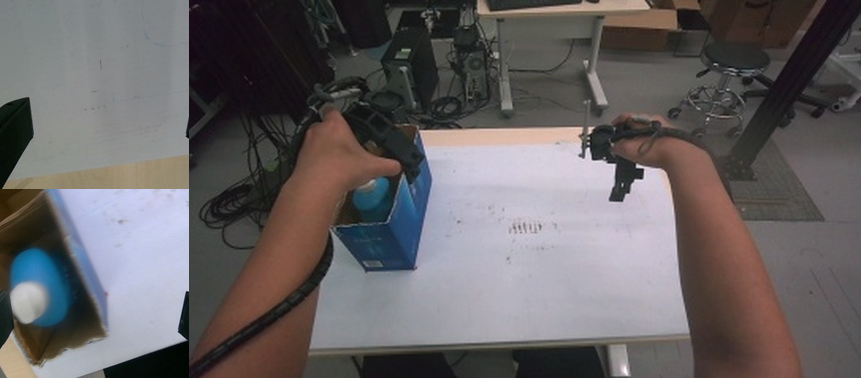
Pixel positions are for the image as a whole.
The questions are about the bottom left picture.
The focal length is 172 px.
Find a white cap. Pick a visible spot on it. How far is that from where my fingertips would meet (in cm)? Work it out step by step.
Where the fingertips would meet: pixel (92, 295), depth ≈ 11.4 cm
White cap: pixel (29, 302), depth ≈ 14.2 cm
Forward = object depth - fingertip depth = 14.2 - 11.4 = 2.8 cm
Right of the fingertips ≈ -5.0 cm
Down from the fingertips ≈ 0.8 cm
Total distance = √(forward² + right² + down²) = √(2.8² + (-5.0)² + 0.8²) = 5.8 cm
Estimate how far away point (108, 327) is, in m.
0.347
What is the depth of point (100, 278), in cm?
32.9
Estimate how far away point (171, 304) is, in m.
0.325
